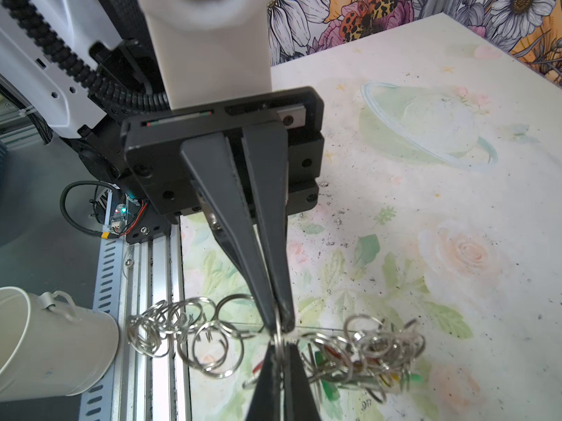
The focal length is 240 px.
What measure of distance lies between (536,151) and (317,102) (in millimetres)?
448

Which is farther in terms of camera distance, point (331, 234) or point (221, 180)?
point (331, 234)

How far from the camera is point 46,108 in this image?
0.264 meters

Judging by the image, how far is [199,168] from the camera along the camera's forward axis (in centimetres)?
10.1

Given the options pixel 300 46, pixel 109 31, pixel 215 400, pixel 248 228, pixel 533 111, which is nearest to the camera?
pixel 248 228

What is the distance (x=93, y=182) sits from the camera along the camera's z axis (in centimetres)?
44.1

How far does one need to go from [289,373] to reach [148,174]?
100 millimetres

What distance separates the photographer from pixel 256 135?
0.358 feet

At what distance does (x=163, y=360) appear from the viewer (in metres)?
0.287

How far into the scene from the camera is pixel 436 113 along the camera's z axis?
0.439 metres

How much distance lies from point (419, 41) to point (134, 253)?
72.3cm

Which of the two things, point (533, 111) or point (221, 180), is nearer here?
point (221, 180)

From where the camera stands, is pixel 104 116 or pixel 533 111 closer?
pixel 104 116

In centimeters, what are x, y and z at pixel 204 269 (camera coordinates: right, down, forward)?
(-11.2, 8.1, 34.1)

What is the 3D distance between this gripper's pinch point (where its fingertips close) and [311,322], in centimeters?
21.2

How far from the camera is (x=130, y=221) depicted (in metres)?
0.387

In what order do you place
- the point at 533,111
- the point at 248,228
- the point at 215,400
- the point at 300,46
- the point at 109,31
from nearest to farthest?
the point at 248,228
the point at 109,31
the point at 215,400
the point at 533,111
the point at 300,46

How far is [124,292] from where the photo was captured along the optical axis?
341mm

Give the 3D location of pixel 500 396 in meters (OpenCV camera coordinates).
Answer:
(0.221, 0.175, 0.227)

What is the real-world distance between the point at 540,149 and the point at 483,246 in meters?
0.203

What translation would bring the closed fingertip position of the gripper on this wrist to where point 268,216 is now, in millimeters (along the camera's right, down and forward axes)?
(-5, -52, 5)

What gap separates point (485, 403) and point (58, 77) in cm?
53.7

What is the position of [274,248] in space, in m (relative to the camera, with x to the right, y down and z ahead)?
(-0.003, 0.014, 0.092)

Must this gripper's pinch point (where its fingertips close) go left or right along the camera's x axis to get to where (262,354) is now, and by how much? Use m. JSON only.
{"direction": "left", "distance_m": 0.022}

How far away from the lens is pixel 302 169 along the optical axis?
15.0 cm

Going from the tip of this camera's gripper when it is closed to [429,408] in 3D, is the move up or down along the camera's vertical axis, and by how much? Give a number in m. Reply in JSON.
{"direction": "down", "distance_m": 0.133}

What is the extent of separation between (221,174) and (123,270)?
1.153 feet
